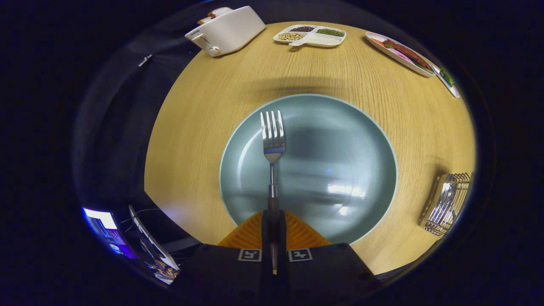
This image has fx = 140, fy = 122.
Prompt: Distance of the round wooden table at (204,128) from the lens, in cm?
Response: Close to 22.4 centimetres.

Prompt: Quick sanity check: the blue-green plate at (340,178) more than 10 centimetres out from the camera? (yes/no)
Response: Yes.

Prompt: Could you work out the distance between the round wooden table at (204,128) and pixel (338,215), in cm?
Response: I get 25.9 centimetres.

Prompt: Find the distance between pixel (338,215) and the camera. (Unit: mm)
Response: It's roughly 137 millimetres from the lens.

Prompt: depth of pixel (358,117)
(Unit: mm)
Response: It's roughly 131 millimetres from the lens.

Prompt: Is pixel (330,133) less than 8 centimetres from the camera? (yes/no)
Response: No.

